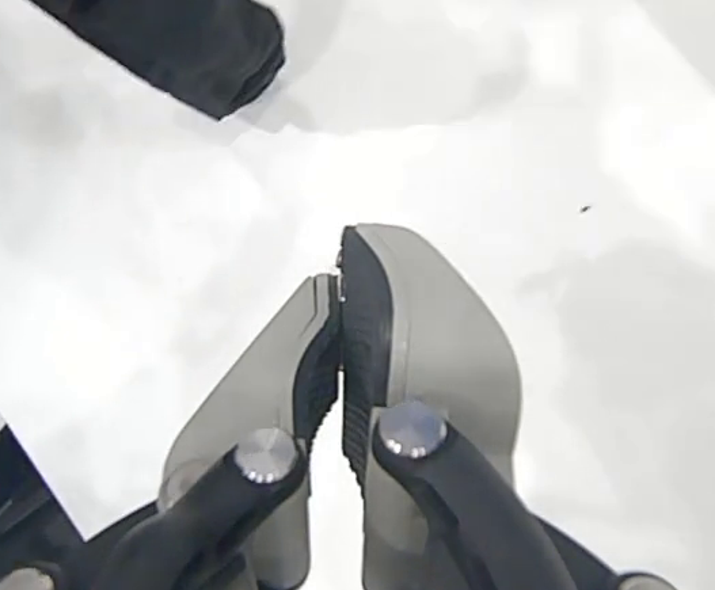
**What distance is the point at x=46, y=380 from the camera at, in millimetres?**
Close to 343 millimetres.

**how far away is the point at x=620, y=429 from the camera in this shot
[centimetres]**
25.2 centimetres, roughly.

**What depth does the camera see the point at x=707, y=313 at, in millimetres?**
It's 235 millimetres away.

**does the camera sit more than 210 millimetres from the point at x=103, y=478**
yes

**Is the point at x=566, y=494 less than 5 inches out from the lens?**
no

